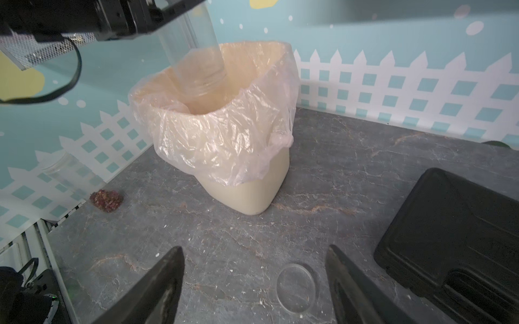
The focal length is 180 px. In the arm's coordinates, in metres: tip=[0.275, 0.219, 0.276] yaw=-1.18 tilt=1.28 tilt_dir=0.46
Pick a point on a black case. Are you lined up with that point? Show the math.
Black case: at (447, 249)
Where the gripper would land if lowered straight down: below the image
Error right in the image ≈ 0.219 m
Error up in the image ≈ 0.064 m
Image right, in the arm's axes = (cos(yaw), sin(yaw)) = (cos(-1.18), sin(-1.18)) = (0.381, -0.925)
Image up, in the arm's axes = (-sin(yaw), cos(yaw)) = (0.925, 0.381)
Move = error right × image right + error up × image up = 0.219 × (0.381, -0.925) + 0.064 × (0.925, 0.381) = (0.143, -0.178) m
Target = tip + move = (0.275, 0.219) + (0.143, -0.178) = (0.418, 0.041) m
Distance to move = √(0.143² + (-0.178)²) = 0.228 m
Lined up (within 0.02 m)? 0.228 ≥ 0.02, so no
